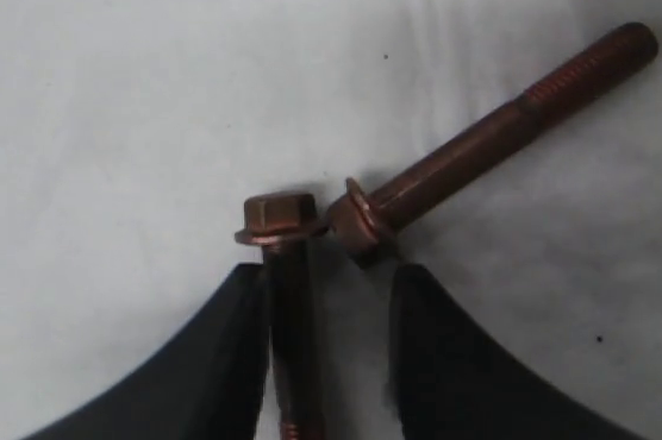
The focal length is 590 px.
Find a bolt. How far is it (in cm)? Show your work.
Position in the image: (364, 221)
Opposite edges: (341, 240), (627, 24)
Size in pixels = √((627 - 341)² + (240 - 24)²) = 358 px
Actual size ≈ 7.2 cm
Depth = focal length × actual size / size in pixels = 590 × 7.2 / 358 = 11.9 cm
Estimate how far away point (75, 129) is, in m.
0.150
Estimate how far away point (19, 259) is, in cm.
15.1
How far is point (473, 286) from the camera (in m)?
0.128
